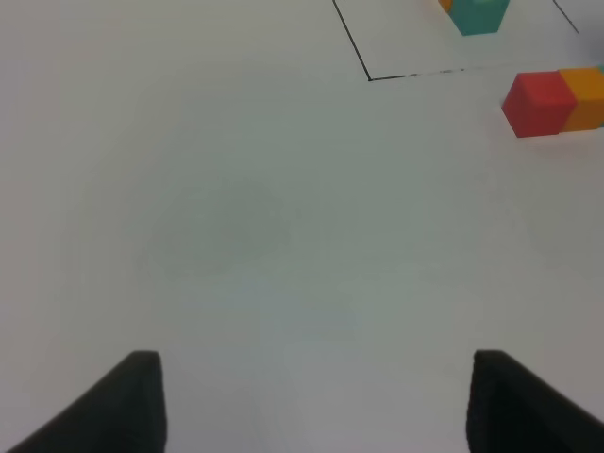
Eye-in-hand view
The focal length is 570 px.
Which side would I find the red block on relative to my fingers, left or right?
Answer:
Looks like right.
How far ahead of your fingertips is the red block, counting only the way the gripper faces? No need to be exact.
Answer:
37 centimeters forward.
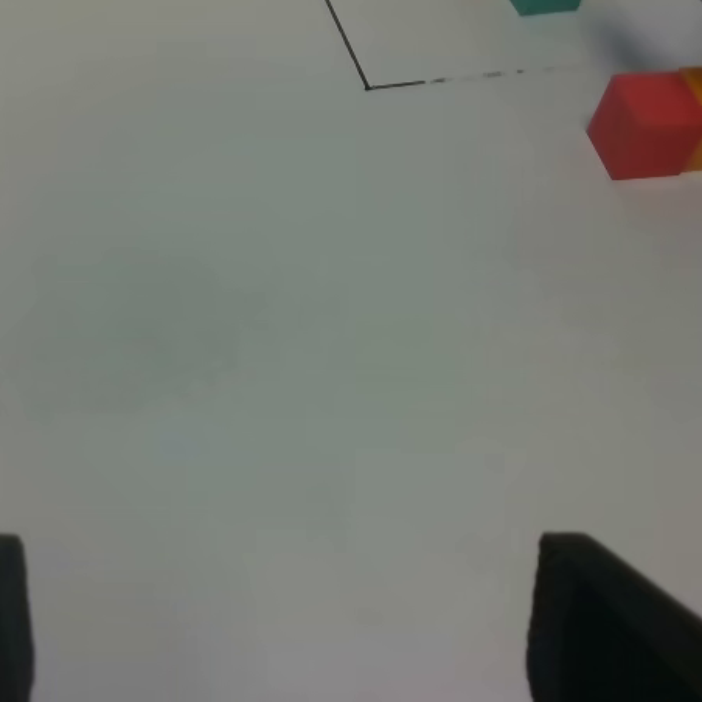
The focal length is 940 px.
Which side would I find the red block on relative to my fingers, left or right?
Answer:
Looks like right.
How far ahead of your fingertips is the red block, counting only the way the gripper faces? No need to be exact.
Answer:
37 centimeters forward.
